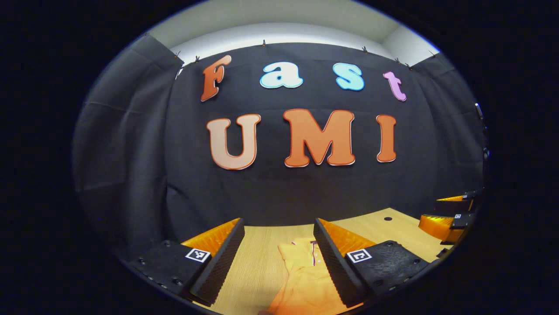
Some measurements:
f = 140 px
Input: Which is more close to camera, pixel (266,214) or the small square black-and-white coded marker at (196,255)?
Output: The small square black-and-white coded marker at (196,255)
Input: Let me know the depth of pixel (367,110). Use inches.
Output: 21.2 inches
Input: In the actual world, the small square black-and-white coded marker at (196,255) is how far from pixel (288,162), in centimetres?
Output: 52.9 centimetres
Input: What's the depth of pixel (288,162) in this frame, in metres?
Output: 0.572 metres
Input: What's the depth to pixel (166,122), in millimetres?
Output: 607 millimetres
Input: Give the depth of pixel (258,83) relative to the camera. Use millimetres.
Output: 558 millimetres
